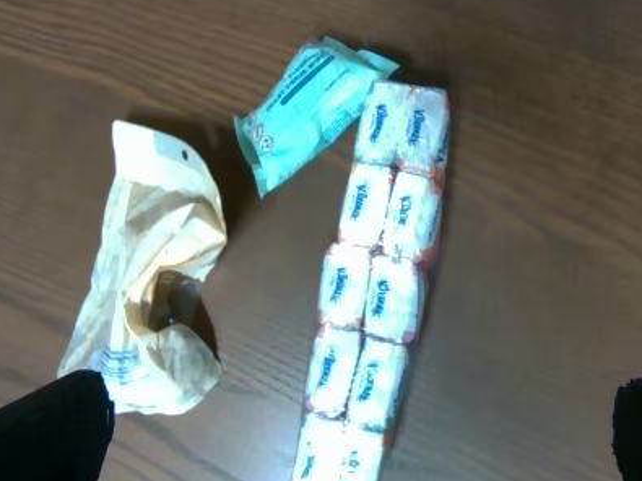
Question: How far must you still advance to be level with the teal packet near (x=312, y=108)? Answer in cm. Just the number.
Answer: 29.6

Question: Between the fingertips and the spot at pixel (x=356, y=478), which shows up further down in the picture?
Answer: the spot at pixel (x=356, y=478)

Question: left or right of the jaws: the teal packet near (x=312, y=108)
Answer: left

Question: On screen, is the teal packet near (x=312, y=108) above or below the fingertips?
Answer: above

